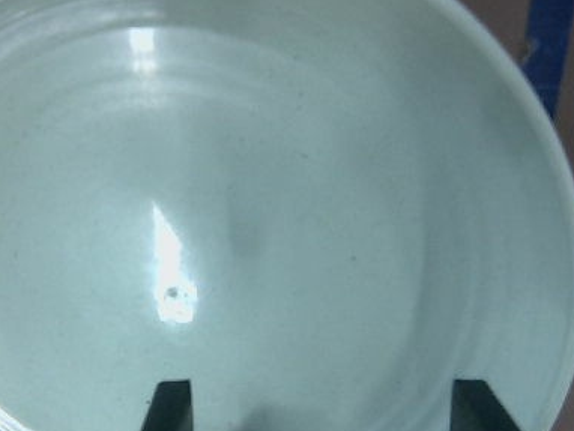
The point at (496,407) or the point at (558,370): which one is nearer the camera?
Comparing how far the point at (496,407) and the point at (558,370) are from the camera, the nearer is the point at (496,407).
